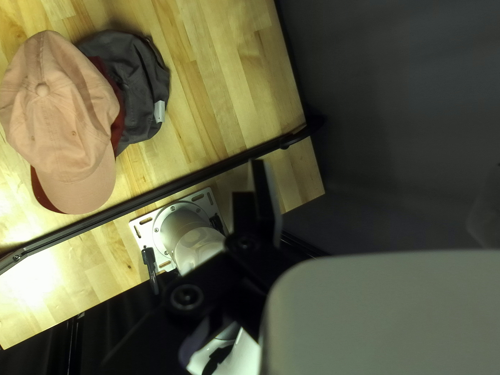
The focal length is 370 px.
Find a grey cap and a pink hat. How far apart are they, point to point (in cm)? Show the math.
Grey cap: pixel (126, 51), depth ~ 61.3 cm
Pink hat: pixel (57, 98), depth ~ 52.2 cm
Gap across the image ~ 12.8 cm
Depth gap = 61.3 - 52.2 = 9.1 cm
Total distance = sqrt(gap across the image**2 + depth gap**2) = sqrt(12.8**2 + 9.1**2) = 15.7 cm
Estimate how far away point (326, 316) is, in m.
0.066
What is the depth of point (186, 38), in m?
0.697
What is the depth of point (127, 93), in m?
0.621
